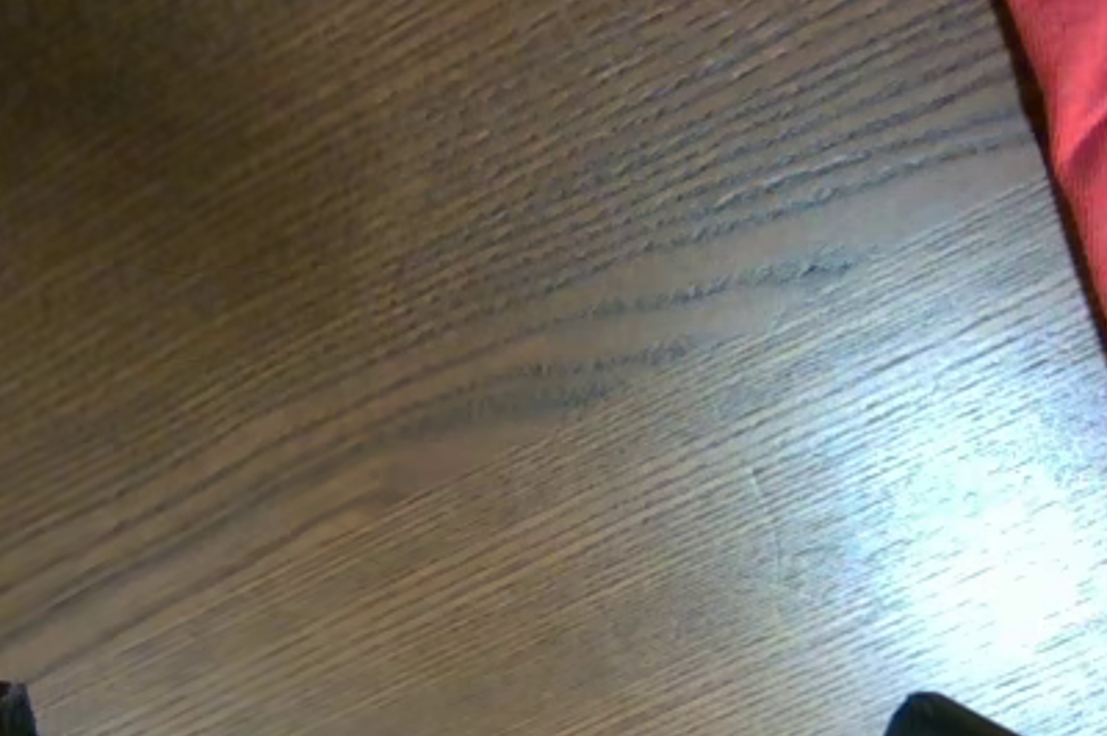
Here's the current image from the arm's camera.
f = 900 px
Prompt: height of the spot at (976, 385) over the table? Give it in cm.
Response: 0.0

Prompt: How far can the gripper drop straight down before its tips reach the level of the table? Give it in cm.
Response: 8.8

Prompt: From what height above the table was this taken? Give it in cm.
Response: 16.6

